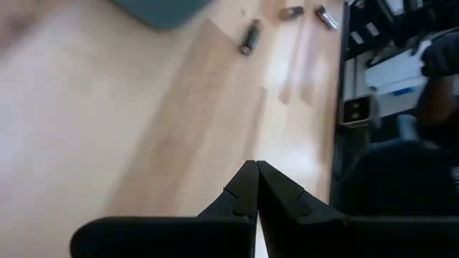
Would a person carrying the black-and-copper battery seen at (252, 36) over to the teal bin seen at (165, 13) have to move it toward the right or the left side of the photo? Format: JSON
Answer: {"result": "left"}
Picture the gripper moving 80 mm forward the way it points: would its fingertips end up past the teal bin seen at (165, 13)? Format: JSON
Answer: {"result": false}
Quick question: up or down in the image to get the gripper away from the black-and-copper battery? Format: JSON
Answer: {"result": "down"}
